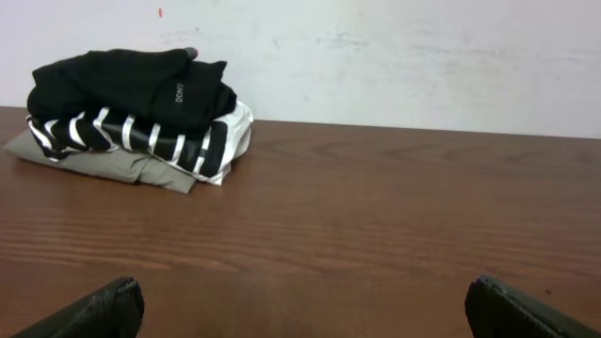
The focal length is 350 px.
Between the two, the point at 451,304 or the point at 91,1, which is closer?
the point at 451,304

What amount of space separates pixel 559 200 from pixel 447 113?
0.233m

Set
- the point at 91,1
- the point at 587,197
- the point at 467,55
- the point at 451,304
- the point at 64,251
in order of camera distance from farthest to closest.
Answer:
the point at 467,55 → the point at 91,1 → the point at 587,197 → the point at 64,251 → the point at 451,304

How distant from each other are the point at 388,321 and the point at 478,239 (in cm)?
16.5

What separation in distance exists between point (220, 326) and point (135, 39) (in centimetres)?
47.3

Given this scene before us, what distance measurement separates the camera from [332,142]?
0.563 meters

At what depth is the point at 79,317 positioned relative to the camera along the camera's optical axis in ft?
0.231

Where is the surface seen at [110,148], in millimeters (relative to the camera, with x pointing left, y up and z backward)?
(214, 23, -393)

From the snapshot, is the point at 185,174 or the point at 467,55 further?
the point at 467,55

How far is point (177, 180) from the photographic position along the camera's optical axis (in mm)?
412

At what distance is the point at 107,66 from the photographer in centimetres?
40.5

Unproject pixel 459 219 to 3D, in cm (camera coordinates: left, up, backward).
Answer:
(-18.9, -6.0, -40.6)

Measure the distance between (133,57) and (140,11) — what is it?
13.8cm

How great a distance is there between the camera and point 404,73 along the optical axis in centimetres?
58.1

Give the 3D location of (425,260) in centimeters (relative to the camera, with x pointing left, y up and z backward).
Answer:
(-12.6, -9.2, -34.4)

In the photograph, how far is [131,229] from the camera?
1.169 feet

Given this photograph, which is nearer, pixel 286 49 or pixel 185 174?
pixel 185 174

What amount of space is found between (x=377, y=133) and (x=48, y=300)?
1.616 ft

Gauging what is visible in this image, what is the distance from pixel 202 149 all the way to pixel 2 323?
0.757 ft

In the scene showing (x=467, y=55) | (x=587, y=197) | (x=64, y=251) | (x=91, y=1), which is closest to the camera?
(x=64, y=251)

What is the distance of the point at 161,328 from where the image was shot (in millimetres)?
264

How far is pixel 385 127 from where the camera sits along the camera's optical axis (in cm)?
62.9

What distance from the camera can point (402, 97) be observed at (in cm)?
60.2
